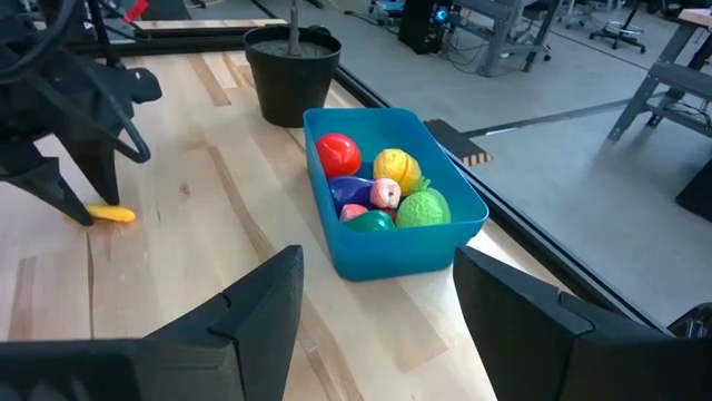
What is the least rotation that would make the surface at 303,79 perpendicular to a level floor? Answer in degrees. about 12°
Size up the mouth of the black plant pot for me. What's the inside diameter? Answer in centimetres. about 11 cm
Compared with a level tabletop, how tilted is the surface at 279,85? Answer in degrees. about 77°
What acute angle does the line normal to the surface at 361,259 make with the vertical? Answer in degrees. about 85°
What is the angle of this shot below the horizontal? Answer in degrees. about 40°
